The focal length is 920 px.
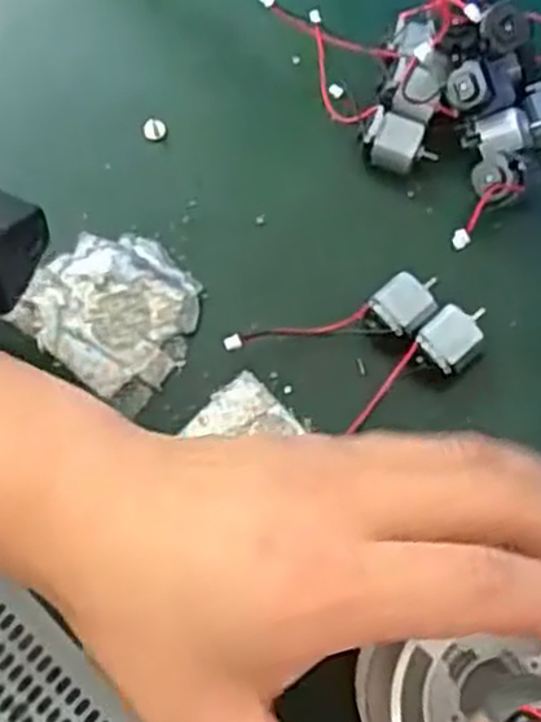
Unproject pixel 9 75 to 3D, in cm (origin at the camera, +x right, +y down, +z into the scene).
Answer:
(-10.5, -11.7, 38.1)

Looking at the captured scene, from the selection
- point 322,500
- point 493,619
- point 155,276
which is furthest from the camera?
point 155,276

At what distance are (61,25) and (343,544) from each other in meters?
0.271

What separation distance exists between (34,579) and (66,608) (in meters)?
0.011

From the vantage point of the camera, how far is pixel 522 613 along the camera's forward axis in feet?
0.624

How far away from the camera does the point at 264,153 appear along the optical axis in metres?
0.353

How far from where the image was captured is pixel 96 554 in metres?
0.219

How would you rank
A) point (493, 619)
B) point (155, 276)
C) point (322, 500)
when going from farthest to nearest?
point (155, 276) → point (322, 500) → point (493, 619)

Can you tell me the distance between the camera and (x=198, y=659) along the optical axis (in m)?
0.207

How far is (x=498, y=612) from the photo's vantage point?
0.190m

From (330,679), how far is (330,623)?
7.5 centimetres

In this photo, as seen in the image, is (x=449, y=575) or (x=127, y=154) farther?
(x=127, y=154)

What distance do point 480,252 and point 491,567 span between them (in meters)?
0.167

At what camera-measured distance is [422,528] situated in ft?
0.674

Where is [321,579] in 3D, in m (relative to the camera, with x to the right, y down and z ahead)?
(0.011, 0.046, 0.198)

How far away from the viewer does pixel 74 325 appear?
33.2 cm

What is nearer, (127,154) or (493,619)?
(493,619)

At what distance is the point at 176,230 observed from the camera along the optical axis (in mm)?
343

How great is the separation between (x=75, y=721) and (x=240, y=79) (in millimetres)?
238

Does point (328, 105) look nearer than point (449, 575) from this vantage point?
No

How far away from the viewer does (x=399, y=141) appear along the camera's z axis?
33.1cm

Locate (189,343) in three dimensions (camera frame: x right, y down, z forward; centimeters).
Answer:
(-2.8, -0.6, 33.1)

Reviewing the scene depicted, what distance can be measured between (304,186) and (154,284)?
67 mm
